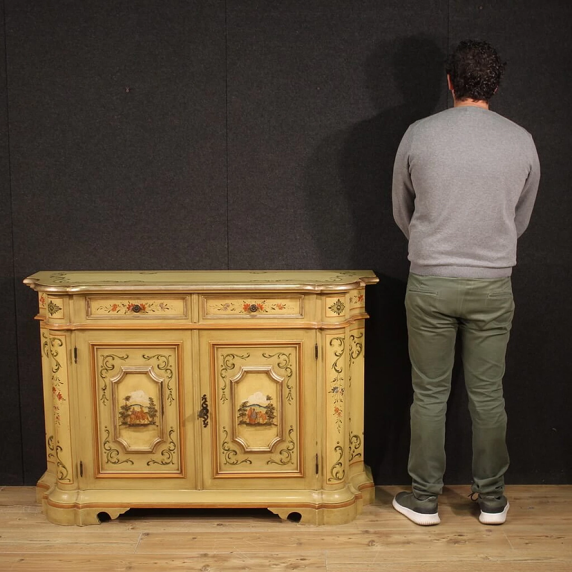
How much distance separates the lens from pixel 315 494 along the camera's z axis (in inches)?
112

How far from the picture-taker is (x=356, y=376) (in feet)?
9.64

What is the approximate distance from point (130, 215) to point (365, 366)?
1.22m

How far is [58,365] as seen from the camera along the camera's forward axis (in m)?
2.78

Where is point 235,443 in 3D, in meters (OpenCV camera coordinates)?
(-0.20, 0.63, 2.84)

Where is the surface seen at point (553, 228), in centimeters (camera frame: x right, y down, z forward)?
(116, -25, 308)

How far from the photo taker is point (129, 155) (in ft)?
9.91

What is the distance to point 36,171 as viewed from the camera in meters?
3.04

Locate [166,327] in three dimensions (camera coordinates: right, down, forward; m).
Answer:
(-0.46, 0.16, 2.75)

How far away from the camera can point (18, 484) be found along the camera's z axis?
3213 mm

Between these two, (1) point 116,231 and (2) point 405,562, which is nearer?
(2) point 405,562

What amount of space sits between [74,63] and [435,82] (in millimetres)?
1521

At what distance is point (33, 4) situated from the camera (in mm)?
2961

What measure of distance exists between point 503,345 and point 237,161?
1327mm

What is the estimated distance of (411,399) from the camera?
125 inches

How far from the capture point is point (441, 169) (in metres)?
2.55

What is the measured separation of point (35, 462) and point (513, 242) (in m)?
2.27

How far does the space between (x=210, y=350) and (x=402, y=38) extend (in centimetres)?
152

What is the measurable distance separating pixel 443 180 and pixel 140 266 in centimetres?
135

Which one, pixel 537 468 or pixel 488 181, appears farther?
pixel 537 468
